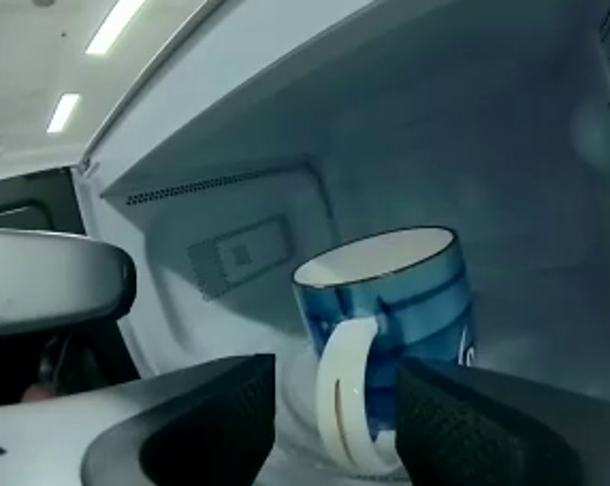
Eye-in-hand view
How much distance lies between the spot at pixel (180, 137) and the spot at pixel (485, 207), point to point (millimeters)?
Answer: 285
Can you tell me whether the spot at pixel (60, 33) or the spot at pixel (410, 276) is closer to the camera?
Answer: spot at pixel (410, 276)
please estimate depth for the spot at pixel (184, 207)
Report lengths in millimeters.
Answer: 269
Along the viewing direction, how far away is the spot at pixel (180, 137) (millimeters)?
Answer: 132
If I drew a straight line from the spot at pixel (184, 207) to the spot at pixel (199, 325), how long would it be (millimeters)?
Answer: 104
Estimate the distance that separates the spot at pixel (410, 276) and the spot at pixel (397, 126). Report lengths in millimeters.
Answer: 257
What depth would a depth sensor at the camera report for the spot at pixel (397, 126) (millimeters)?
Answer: 321
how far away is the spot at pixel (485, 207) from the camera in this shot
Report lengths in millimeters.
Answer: 293
